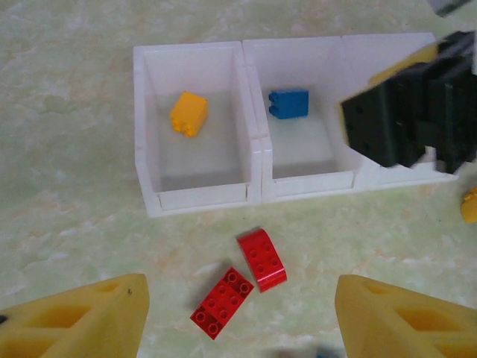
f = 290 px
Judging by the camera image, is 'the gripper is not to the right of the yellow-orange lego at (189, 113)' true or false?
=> False.
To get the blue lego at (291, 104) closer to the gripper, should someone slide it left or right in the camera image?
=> Left.
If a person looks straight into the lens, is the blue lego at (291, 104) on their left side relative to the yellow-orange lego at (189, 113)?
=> Yes.
